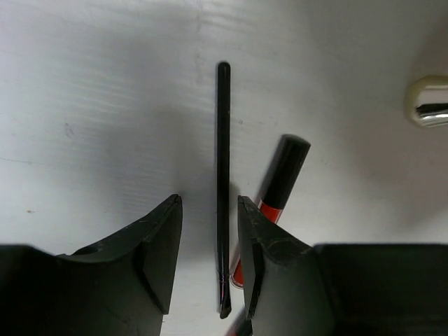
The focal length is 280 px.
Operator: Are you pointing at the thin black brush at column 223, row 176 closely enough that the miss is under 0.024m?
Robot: Yes.
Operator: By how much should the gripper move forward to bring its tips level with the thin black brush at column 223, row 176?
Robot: About 0.9cm.
